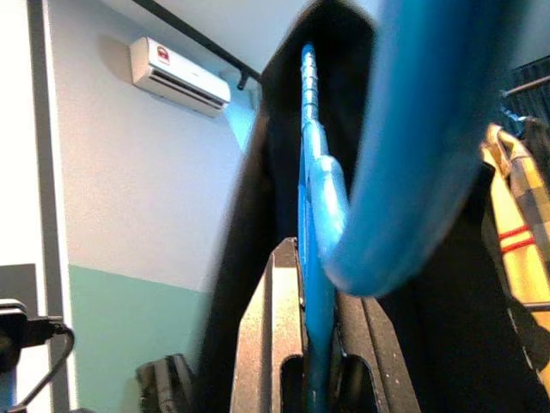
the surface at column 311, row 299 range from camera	7.0 cm
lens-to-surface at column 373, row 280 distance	6.0 cm
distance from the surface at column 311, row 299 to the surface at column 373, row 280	1.5 cm
